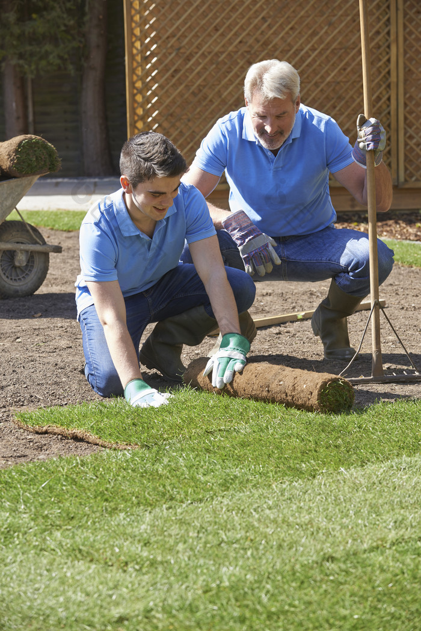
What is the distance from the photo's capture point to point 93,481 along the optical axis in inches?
89.8

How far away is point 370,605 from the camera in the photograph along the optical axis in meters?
1.63

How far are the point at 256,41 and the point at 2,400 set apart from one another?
6.98 metres

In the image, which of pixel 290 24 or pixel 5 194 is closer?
pixel 5 194

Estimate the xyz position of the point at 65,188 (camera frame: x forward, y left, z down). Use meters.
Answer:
(11.38, 2.31, -2.03)

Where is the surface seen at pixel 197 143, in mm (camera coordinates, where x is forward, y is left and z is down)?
(9125, 166, -2205)

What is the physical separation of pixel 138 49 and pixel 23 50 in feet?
15.6

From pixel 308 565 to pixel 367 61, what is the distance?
2323mm

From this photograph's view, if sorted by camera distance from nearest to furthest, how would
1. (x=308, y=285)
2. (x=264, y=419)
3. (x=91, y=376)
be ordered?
(x=264, y=419) → (x=91, y=376) → (x=308, y=285)

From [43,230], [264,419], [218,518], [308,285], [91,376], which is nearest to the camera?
[218,518]

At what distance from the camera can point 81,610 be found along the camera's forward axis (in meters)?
1.64

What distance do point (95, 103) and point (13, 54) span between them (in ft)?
5.48

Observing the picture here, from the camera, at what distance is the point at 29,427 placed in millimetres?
2881

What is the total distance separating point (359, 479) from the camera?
2.24 meters

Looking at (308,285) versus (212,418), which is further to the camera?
(308,285)

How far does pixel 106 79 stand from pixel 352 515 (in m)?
12.6

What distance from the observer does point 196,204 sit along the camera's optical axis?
131 inches

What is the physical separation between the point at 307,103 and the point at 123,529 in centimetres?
787

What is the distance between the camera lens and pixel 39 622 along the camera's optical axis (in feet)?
5.30

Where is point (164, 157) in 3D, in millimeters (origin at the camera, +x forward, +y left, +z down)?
(2832, 183, -629)

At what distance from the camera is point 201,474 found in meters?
2.31

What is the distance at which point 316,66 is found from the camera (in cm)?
884

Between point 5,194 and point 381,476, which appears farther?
point 5,194
